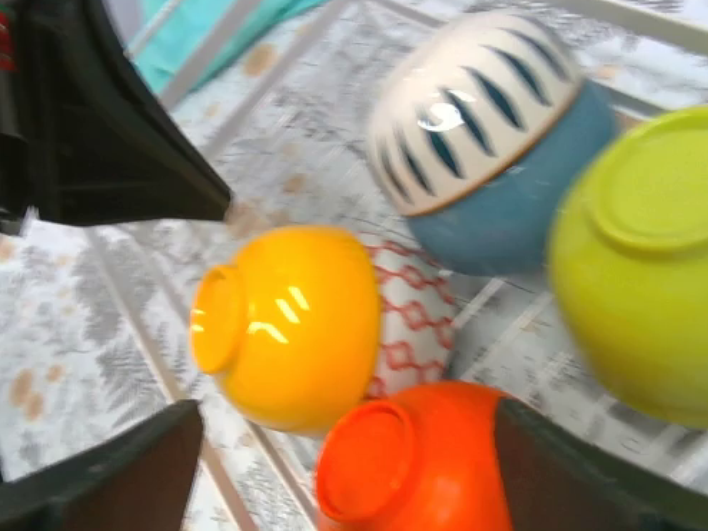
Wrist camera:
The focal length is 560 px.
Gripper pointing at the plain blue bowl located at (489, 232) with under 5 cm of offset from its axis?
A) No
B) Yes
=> A
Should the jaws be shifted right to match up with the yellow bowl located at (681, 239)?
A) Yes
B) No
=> A
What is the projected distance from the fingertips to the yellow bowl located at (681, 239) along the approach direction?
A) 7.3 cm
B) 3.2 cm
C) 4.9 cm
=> C
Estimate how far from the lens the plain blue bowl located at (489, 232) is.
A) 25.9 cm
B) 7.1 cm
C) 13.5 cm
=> A
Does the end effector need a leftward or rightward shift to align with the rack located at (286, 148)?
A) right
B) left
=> B
